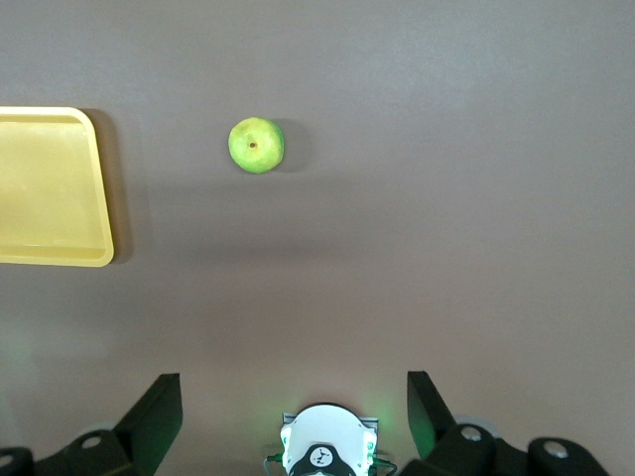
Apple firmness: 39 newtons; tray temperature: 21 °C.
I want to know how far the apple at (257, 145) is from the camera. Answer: 20.9 inches
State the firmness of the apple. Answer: The apple's firmness is 39 newtons.
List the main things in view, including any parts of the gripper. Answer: Green apple, yellow tray, black gripper fingers, white device with green lights
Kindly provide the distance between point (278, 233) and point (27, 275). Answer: 19.5 inches
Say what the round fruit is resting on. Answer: The green apple is on a plain grey surface.
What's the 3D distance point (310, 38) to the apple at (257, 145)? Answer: 6.8 inches
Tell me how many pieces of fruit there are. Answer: One
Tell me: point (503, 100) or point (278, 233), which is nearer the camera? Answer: point (503, 100)
